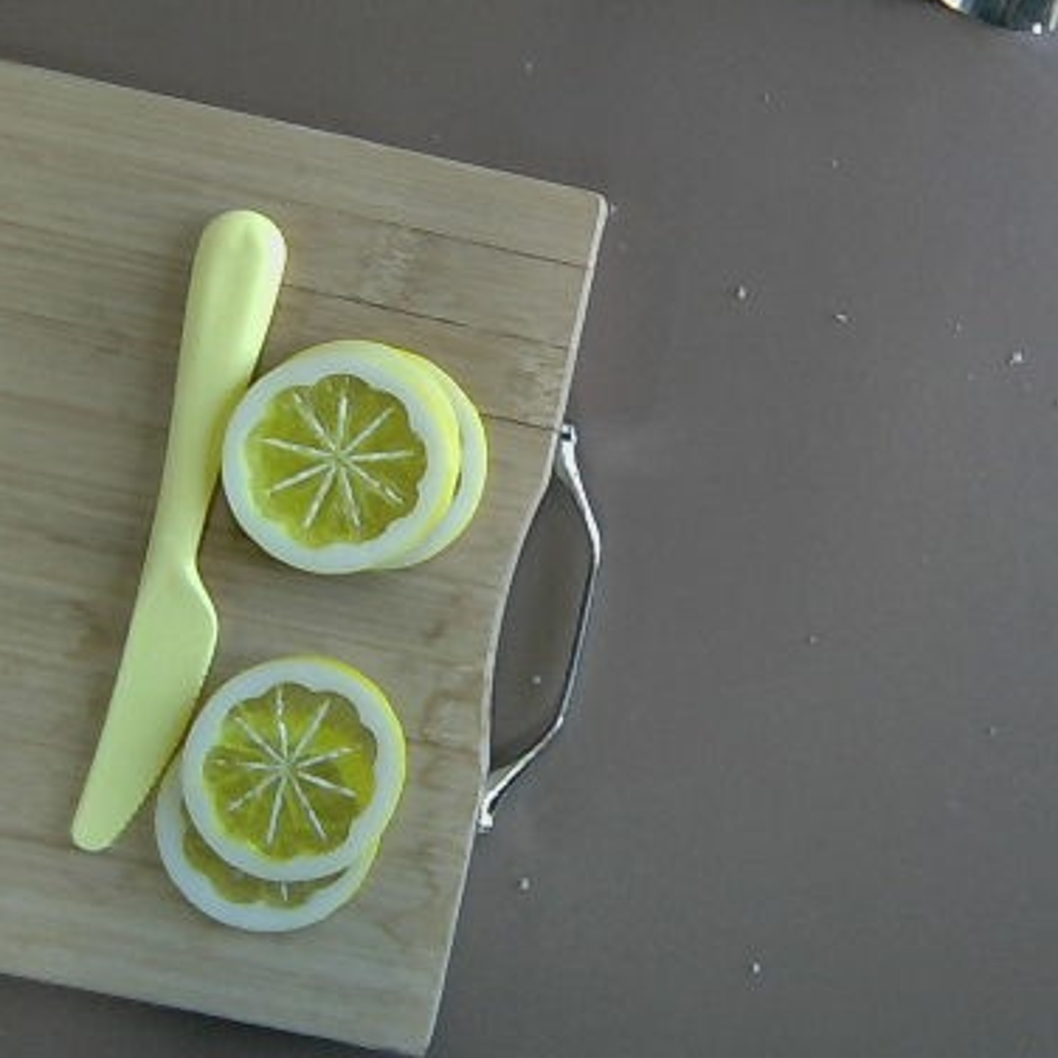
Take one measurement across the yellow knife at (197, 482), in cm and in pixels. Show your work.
Actual size ≈ 16.8 cm
Opposite edges: (123, 828), (255, 214)
Apparent size = √((255 − 123)² + (828 − 214)²) = 628 px
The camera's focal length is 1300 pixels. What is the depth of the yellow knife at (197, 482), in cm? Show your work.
Distance = focal length × actual size / apparent size = 1300 × 16.8 / 628 = 34.8 cm
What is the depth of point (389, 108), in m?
0.363
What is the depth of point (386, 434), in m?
0.336
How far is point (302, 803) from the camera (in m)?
0.343
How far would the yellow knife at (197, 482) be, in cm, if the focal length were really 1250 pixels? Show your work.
Distance = focal length × actual size / apparent size = 1250 × 16.8 / 628 = 33.4 cm
